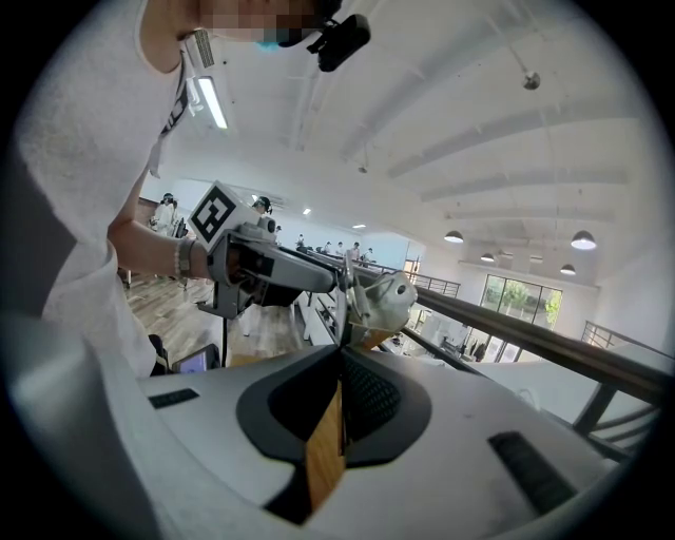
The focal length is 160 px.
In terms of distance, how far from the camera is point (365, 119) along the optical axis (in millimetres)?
2291

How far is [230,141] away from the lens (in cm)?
287.2

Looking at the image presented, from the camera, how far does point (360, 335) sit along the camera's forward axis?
104 millimetres

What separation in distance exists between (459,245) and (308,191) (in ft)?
17.801

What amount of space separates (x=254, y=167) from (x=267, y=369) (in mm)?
4869

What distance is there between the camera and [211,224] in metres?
0.139

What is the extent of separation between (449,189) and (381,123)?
8.348ft

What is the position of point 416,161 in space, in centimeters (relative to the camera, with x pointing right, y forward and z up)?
(178.7, 305.1, 241.7)

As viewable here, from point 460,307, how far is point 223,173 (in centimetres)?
532.9

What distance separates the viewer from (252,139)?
9.645 ft

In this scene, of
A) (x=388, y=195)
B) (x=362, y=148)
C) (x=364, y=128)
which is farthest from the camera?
(x=388, y=195)

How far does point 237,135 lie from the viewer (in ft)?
8.931

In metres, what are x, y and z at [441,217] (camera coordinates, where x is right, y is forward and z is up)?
(3.484, 4.700, 1.659)

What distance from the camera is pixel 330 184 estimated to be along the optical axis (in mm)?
4171

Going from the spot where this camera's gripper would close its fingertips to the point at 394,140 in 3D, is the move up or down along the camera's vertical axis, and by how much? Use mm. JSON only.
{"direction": "up", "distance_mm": 2639}

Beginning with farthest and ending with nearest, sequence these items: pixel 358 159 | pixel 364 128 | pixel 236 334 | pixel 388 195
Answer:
pixel 388 195
pixel 358 159
pixel 364 128
pixel 236 334

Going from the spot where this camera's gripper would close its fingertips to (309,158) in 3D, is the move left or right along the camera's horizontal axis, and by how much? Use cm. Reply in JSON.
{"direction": "left", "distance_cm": 73.6}

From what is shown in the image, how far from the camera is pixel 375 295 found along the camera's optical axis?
0.113 meters

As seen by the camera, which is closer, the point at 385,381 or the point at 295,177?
the point at 385,381

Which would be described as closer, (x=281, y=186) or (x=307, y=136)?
(x=307, y=136)

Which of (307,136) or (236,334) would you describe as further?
(307,136)

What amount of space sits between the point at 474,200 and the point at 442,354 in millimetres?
4818

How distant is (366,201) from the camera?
4576 millimetres

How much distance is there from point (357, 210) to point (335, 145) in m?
2.020

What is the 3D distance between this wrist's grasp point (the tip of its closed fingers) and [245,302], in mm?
126

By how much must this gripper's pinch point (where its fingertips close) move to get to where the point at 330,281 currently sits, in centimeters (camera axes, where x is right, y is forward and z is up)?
(-0.1, 5.1, 3.9)

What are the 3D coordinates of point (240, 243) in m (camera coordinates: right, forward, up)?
(-0.099, 0.146, 0.024)
